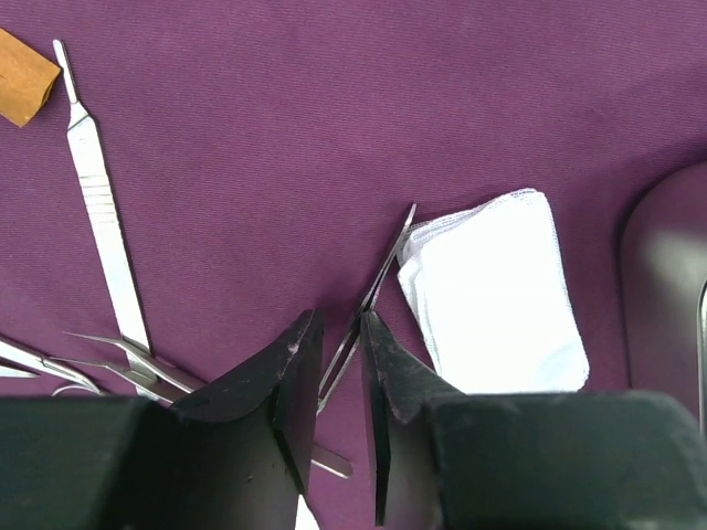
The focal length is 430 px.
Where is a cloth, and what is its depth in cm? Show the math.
Pixel: (479, 276)
Edge pixels: (418, 322), (566, 286)
Apparent span = sqrt((566 - 418)**2 + (322 - 286)**2) = 152 px
True span ~ 5.0 cm
Depth = focal length * true span / apparent span = 430 * 5.0 / 152 = 14.1 cm
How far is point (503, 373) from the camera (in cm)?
14.5
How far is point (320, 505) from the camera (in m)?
0.19
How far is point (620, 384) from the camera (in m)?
0.17
